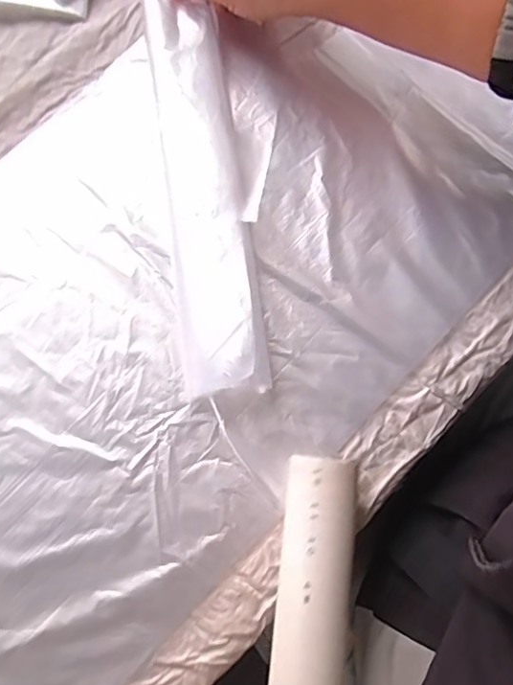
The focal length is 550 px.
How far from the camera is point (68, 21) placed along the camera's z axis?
0.408 m

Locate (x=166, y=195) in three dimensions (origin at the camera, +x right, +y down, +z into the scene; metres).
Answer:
(-0.061, -0.098, 0.374)

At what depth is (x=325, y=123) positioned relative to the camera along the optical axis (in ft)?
1.294

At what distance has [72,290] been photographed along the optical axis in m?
0.363

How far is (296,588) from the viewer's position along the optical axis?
0.938ft

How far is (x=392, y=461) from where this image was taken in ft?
1.134

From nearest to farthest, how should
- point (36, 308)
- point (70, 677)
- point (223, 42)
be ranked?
point (70, 677) < point (36, 308) < point (223, 42)

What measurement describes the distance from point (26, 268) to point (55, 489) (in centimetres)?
14.7

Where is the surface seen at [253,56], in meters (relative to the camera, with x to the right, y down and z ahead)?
(-0.003, -0.204, 0.405)

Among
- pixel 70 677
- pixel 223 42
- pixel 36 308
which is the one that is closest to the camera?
pixel 70 677

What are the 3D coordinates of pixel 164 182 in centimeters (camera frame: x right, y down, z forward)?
(-6.3, -10.8, 37.7)

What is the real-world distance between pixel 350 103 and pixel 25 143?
230 mm

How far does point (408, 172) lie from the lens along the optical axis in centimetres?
38.8

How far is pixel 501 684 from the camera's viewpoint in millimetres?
193

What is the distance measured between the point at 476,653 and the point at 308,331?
20.4 centimetres

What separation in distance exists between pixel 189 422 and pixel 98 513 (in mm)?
79

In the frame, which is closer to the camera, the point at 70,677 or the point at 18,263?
the point at 70,677

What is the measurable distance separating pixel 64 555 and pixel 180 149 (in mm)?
271

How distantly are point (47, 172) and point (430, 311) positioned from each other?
0.274 m

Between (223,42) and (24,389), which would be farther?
(223,42)

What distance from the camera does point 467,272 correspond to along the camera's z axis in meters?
0.369

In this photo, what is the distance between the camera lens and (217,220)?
0.350 metres
